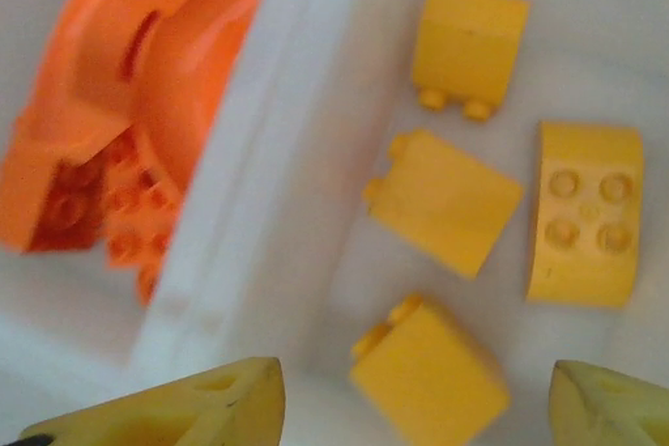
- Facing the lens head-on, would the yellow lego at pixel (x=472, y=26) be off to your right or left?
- left
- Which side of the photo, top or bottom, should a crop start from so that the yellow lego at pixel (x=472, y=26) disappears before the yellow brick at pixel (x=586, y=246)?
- top
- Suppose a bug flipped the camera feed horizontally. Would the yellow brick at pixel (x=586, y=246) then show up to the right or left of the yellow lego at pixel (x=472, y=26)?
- left
